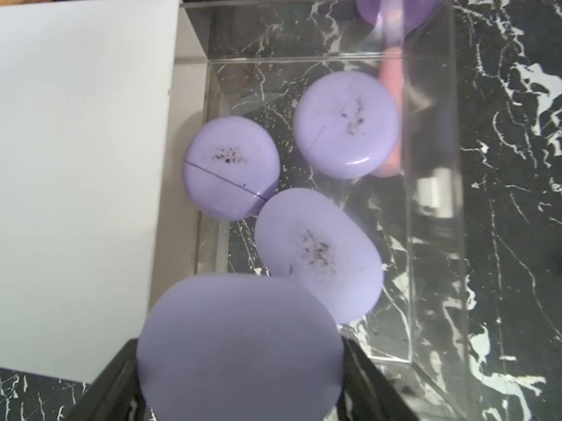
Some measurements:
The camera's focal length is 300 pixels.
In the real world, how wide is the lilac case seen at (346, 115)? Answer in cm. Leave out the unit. 4.4
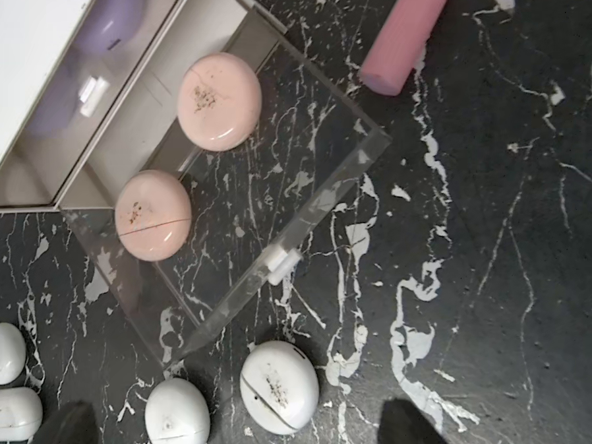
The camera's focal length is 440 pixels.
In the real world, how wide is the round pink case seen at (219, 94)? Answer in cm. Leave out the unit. 4.7
